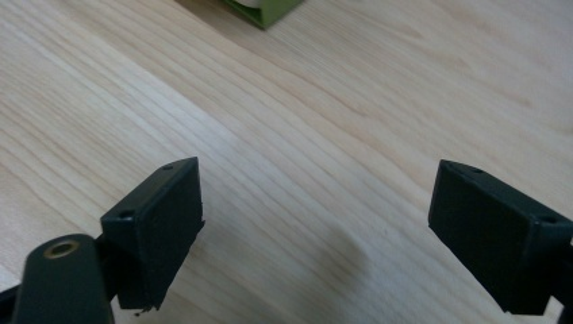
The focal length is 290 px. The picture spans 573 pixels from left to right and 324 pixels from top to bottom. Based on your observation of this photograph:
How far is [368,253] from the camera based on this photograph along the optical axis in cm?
11.8

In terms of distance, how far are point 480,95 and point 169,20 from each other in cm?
18.9

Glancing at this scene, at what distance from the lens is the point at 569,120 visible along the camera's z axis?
0.633 ft

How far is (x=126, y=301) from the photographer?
0.063 m

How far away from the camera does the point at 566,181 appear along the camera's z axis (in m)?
0.165

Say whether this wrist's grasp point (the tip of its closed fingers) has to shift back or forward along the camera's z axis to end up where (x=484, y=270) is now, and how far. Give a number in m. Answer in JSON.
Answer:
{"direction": "back", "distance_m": 0.040}

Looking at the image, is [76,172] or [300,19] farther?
[300,19]

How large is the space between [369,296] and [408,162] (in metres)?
0.068

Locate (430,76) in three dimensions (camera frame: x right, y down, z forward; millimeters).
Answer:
(90, -54, 182)

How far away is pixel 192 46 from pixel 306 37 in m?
0.065

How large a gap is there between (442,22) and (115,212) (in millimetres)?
246

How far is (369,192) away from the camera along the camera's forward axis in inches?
5.18

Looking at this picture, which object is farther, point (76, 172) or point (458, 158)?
point (458, 158)

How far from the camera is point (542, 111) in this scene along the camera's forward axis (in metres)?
0.192

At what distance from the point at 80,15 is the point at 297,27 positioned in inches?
4.40

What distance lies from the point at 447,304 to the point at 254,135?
0.105m

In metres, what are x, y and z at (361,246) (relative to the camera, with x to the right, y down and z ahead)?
(0.031, 0.034, 0.119)

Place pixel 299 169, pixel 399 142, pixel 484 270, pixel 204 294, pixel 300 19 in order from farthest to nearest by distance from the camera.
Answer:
pixel 300 19, pixel 399 142, pixel 299 169, pixel 204 294, pixel 484 270

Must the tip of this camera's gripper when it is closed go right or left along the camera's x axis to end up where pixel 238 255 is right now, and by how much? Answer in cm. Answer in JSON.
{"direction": "left", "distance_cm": 2.6}

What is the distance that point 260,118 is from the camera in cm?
13.7

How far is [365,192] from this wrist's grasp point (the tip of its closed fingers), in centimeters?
3.3

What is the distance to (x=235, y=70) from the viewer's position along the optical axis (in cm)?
14.6

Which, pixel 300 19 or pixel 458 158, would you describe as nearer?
pixel 458 158

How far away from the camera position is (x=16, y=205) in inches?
3.82

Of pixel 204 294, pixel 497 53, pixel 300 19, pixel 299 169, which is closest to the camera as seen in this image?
pixel 204 294

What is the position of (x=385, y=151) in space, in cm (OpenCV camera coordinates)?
(5.0, -0.5, 14.4)

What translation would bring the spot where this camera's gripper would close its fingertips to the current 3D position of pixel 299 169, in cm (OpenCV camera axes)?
(-0.3, -0.5, 1.6)
